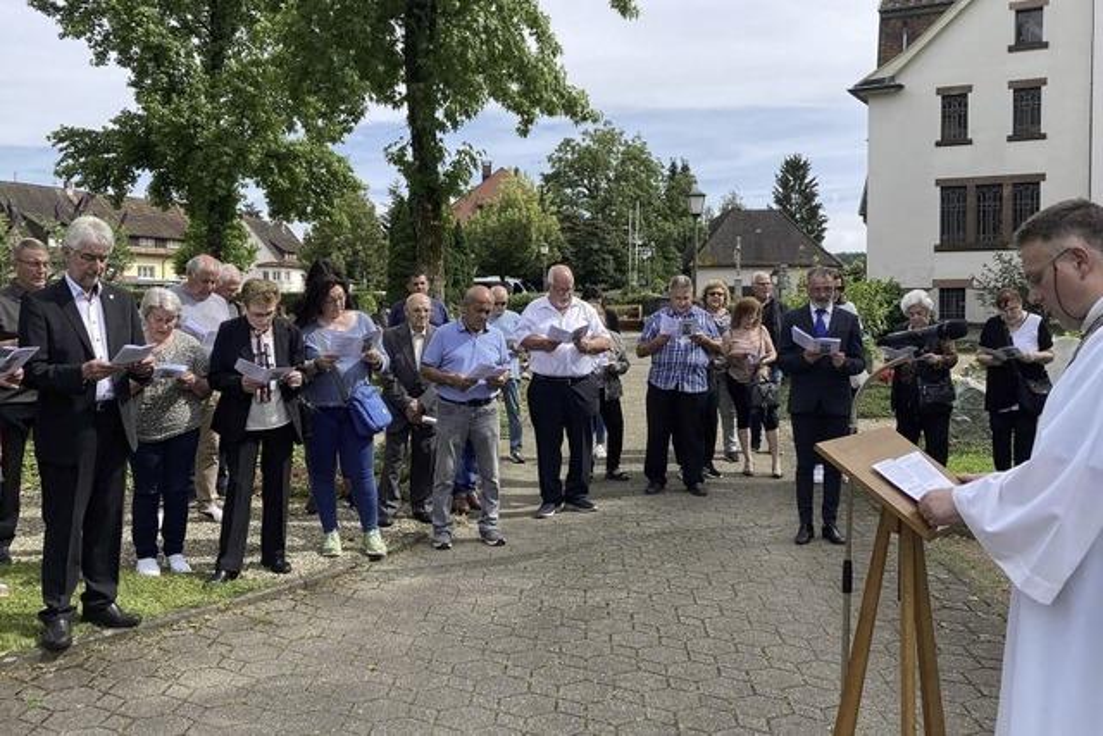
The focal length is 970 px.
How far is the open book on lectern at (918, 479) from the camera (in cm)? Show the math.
Edge pixels: (872, 466), (955, 484)
Actual span ≈ 28.9 cm
Span in pixels = √((955 - 872)² + (484 - 466)²) = 85 px
Distance from the camera = focal length · actual span / span in pixels = 970 · 28.9 / 85 = 329.8 cm
